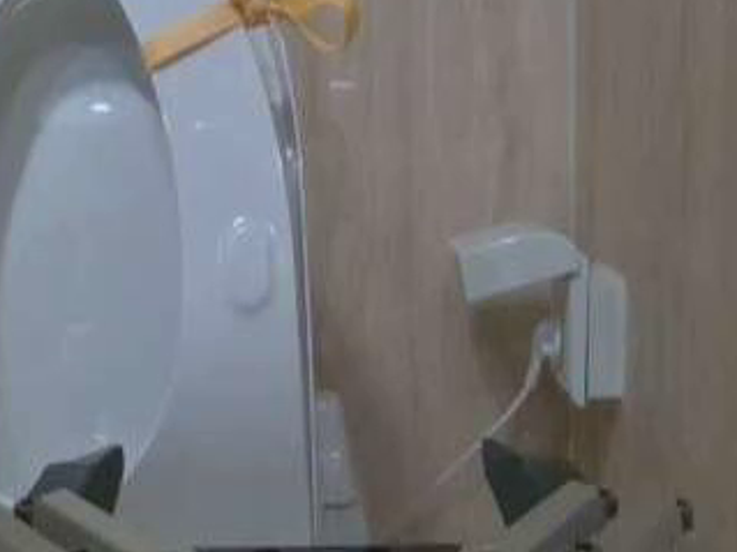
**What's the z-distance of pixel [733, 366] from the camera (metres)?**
Pixel [733, 366] sits about 0.529 m away.

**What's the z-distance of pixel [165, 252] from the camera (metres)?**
Pixel [165, 252] sits about 0.582 m away.

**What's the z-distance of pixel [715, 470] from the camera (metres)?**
Pixel [715, 470] sits about 0.553 m away.

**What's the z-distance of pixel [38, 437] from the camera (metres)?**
Pixel [38, 437] sits about 0.568 m away.

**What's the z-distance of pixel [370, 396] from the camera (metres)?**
Pixel [370, 396] sits about 0.871 m away.

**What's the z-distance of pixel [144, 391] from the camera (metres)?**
Pixel [144, 391] sits about 0.576 m away.

